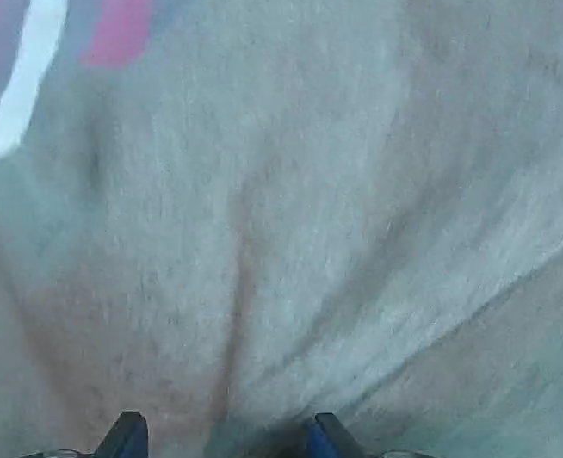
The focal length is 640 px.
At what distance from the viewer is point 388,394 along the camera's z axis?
142 millimetres

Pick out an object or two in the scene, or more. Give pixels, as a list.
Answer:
- pants (445, 161)

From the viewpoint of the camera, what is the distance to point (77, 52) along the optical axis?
0.393m

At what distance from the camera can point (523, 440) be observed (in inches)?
5.08

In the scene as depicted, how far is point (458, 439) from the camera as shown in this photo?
0.439 ft
